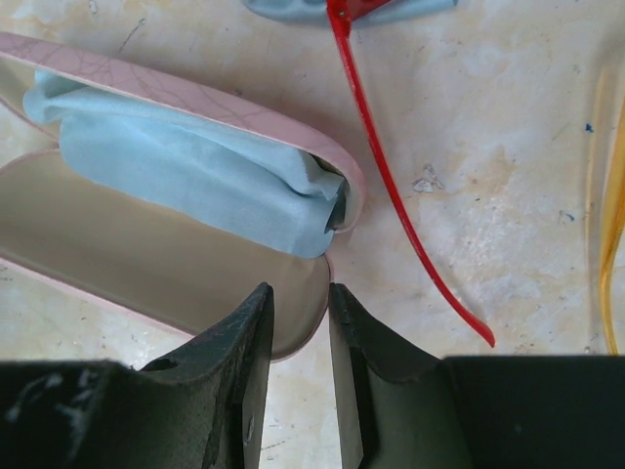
fingertip distance (the small light blue cloth @ (250, 186)): 46 mm
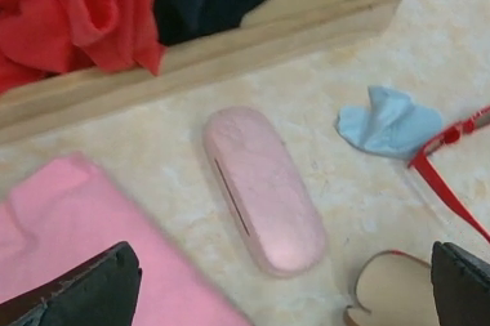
fingertip distance (the pink case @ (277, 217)): 258 mm
